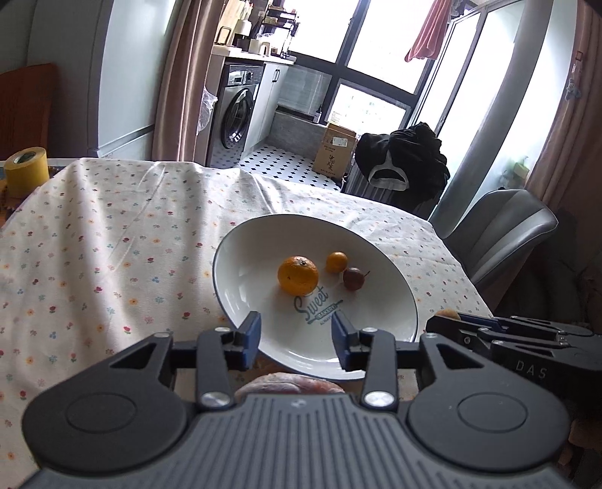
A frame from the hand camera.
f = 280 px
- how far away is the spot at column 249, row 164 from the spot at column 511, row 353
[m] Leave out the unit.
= 2.32
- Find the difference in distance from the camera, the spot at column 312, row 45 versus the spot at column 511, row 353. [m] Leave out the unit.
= 2.10
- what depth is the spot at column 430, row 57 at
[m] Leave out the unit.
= 1.46
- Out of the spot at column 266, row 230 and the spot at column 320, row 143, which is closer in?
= spot at column 266, row 230
